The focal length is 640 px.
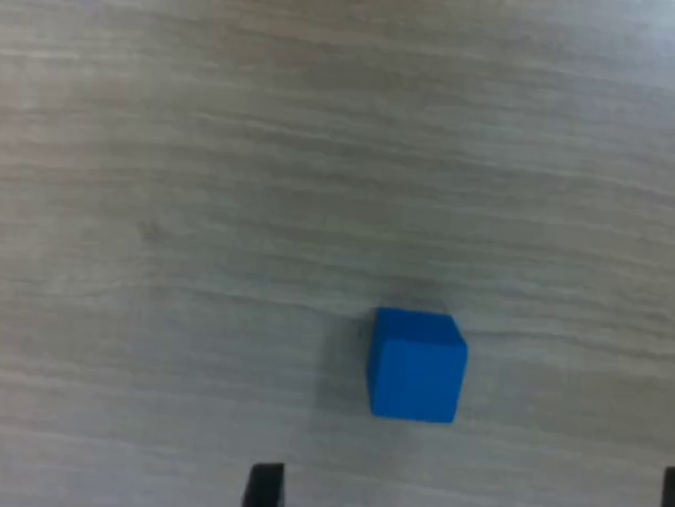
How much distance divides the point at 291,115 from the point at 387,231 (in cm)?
4.7

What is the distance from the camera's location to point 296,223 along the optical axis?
20.2 cm

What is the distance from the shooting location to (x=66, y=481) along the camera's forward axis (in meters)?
0.226

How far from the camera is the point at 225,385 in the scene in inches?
8.57

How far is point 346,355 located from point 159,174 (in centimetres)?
8.4

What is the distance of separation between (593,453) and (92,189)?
0.190 m

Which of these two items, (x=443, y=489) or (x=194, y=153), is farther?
(x=443, y=489)

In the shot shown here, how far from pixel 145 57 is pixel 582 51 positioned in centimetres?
12.7

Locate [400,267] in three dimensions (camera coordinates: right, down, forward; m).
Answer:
(0.021, 0.004, 0.207)

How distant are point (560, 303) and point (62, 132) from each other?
164 mm

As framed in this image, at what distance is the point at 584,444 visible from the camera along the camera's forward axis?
0.746 ft

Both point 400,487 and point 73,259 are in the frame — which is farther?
point 400,487

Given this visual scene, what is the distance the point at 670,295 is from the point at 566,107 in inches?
2.83

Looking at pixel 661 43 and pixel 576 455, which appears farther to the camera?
pixel 576 455

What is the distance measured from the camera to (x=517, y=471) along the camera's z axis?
23.0 cm

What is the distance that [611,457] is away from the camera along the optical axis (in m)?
0.229

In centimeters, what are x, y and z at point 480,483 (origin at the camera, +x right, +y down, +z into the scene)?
(5.1, 8.1, 23.1)

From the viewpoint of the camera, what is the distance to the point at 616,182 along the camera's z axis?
0.202 metres

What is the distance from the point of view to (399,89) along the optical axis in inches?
7.57

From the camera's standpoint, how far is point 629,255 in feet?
0.683

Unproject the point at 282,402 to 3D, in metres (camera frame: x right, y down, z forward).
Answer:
(-0.019, 0.050, 0.220)
